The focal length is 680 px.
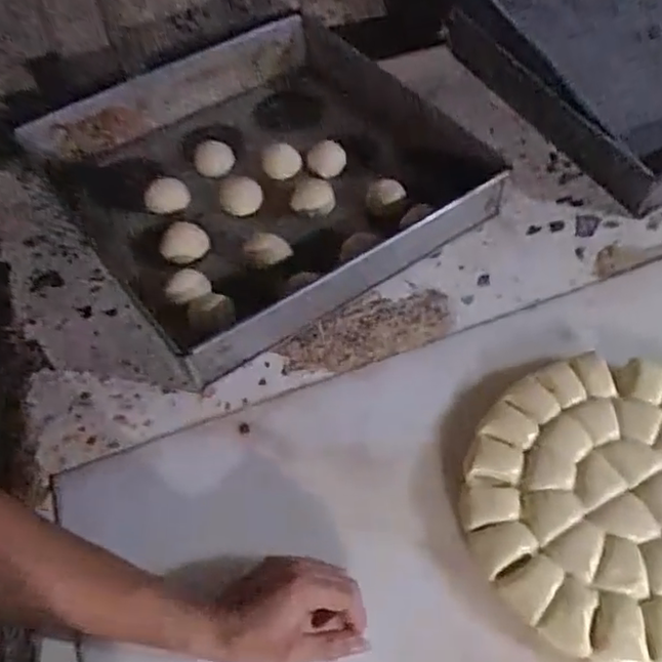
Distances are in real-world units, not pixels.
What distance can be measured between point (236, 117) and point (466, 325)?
456mm

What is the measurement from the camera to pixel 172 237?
777mm

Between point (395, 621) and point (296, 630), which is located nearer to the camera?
point (296, 630)

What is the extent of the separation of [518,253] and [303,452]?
330 mm

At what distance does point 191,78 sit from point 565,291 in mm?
547

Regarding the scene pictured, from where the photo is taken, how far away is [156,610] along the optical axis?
1.563 feet

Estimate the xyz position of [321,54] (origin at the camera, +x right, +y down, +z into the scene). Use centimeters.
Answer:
(-1.2, -36.8, 92.6)

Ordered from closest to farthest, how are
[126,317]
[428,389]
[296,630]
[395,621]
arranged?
[296,630], [395,621], [428,389], [126,317]

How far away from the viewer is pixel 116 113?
2.833 feet

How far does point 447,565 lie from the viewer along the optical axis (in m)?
0.543

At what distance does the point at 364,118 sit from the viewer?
0.909 m

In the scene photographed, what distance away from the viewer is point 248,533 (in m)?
0.594

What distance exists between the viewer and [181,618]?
0.475 meters

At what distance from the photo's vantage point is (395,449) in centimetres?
62.1

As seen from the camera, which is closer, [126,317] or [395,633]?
[395,633]

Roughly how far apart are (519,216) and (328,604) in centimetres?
50.1

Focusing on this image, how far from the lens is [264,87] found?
3.128 feet

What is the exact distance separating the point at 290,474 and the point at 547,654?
256 mm

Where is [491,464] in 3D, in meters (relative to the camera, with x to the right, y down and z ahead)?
(0.138, 0.115, 0.575)

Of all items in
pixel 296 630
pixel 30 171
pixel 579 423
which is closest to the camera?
pixel 296 630

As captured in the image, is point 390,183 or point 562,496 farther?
point 390,183

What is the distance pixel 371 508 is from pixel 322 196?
39.5 centimetres

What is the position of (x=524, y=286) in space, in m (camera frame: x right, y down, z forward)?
(0.208, -0.048, 0.723)
